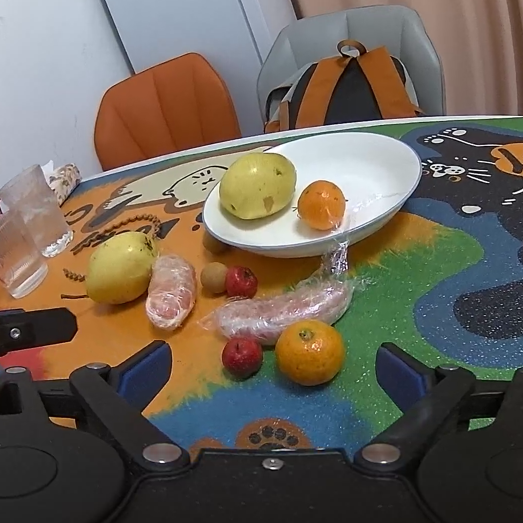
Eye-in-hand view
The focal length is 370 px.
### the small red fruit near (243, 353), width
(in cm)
about 2.6 cm

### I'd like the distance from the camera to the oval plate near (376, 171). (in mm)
about 358 mm

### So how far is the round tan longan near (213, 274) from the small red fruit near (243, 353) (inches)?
about 3.5 in

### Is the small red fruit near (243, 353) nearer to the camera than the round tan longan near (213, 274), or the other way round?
the small red fruit

